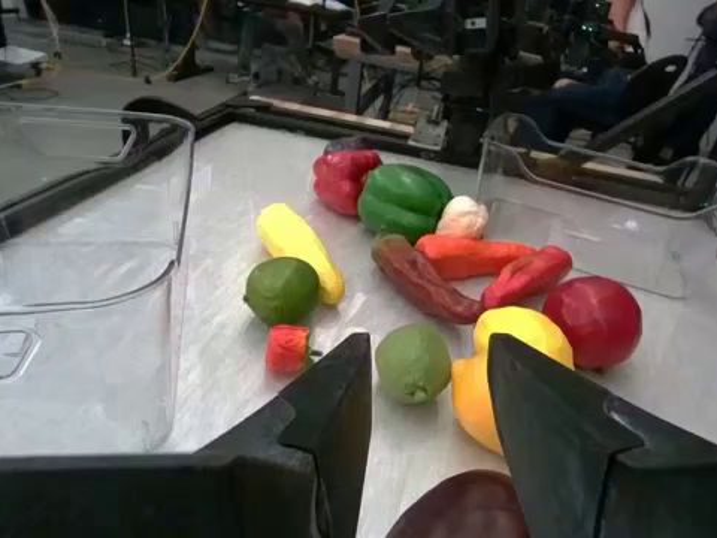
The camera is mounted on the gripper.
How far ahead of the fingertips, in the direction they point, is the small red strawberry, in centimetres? Still 17.0 cm.
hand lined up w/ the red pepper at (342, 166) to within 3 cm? No.
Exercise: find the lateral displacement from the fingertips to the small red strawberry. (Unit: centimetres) From here, 7.1 cm left.
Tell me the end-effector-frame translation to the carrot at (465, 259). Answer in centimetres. Go 6.1 cm right, 8.1 cm down and 31.8 cm forward.
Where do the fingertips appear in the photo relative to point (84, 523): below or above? In the photo, the fingertips are above point (84, 523).
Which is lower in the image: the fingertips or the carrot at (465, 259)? In the image, the fingertips appear lower than the carrot at (465, 259).
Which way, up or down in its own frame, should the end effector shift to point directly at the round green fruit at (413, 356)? Go down.
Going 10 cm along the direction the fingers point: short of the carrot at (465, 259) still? Yes.
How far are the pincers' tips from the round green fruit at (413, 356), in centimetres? Something like 18.8 cm.
